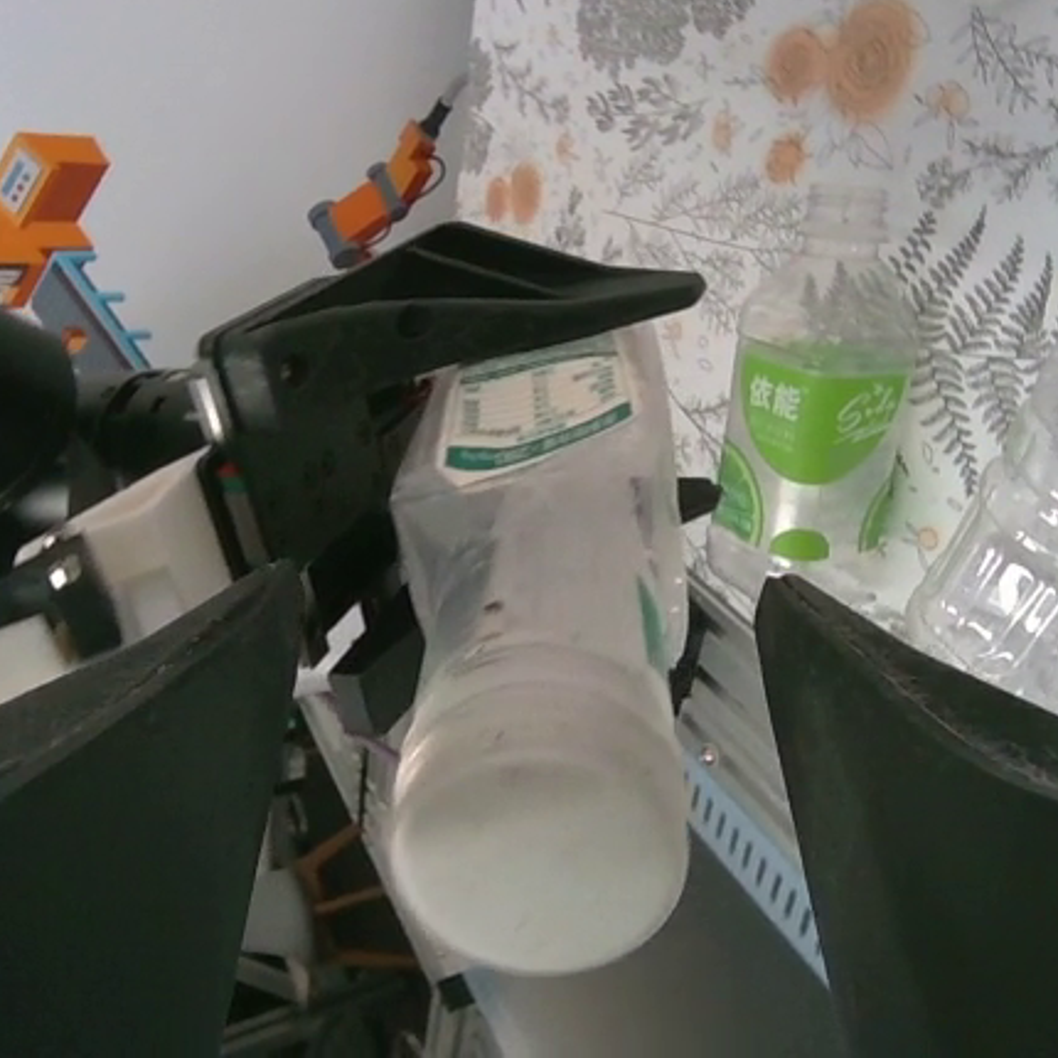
toward the white cap at (537,847), the camera-relative depth direction for the short green-tinted bottle at (810,434): closer
In image terms, the vertical direction the white cap at (537,847) must move to reach the short green-tinted bottle at (810,434) is up.
In this picture, the white cap at (537,847) is positioned, with respect to the short green-tinted bottle at (810,434), to the left.
